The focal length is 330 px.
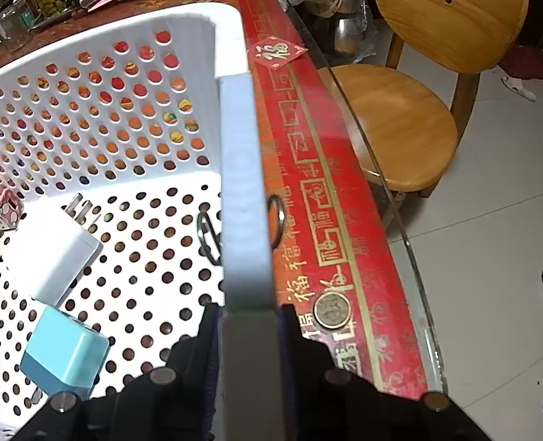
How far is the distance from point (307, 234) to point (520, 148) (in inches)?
61.45

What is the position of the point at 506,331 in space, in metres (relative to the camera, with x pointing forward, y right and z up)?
(0.836, 0.787, -0.356)

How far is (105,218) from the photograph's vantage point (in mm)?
231

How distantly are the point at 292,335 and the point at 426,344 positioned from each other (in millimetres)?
123

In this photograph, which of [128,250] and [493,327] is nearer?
[128,250]

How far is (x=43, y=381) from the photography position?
0.153 m

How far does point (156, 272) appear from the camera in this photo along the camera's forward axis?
0.208 metres

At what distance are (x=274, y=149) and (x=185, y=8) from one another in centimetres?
13.0

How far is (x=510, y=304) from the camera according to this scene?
2.877 ft

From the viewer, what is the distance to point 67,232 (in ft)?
0.614

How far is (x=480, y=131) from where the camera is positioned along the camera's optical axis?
123.6 cm

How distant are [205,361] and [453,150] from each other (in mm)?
806

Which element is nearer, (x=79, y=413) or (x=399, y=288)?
(x=79, y=413)

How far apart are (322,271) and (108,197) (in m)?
0.173

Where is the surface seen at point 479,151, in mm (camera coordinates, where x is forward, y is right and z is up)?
(1183, 899, 297)

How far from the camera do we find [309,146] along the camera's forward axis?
0.252 m

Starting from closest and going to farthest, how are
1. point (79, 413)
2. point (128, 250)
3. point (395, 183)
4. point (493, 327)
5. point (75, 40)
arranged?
point (79, 413)
point (75, 40)
point (128, 250)
point (395, 183)
point (493, 327)

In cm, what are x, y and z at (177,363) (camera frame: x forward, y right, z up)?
(8.5, -2.6, -4.1)

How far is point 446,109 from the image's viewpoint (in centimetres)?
76.9

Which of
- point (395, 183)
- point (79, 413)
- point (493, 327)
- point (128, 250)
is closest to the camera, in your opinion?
point (79, 413)

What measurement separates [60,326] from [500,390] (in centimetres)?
114.6

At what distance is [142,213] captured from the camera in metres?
0.232

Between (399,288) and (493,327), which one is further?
(493,327)
